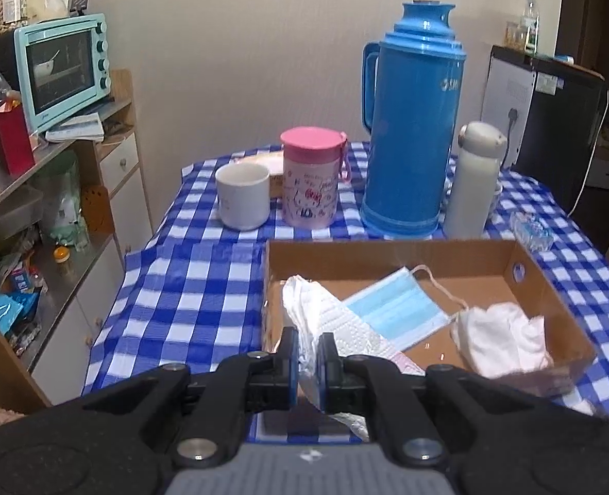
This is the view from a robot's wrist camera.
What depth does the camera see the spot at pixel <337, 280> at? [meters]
0.486 meters

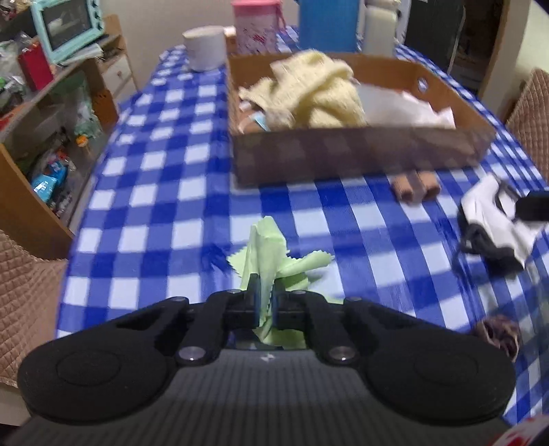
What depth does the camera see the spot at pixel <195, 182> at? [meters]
0.255 meters

